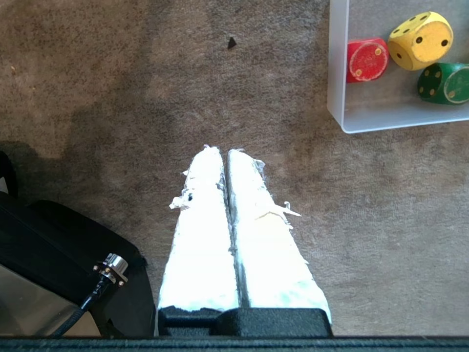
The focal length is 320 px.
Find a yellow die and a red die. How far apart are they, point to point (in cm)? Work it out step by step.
Yellow die: pixel (419, 39), depth ≈ 36.3 cm
Red die: pixel (367, 59), depth ≈ 36.9 cm
Offset in the image plane ≈ 6.2 cm
Depth offset = 36.9 - 36.3 = 0.6 cm
Total distance = sqrt(offset in the image plane^2 + depth offset^2) = sqrt(6.2^2 + 0.6^2) = 6.2 cm
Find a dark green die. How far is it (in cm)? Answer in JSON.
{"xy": [449, 82], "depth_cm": 37.7}
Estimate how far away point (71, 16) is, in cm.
40.9
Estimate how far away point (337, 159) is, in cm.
47.4
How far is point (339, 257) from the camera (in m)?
0.545
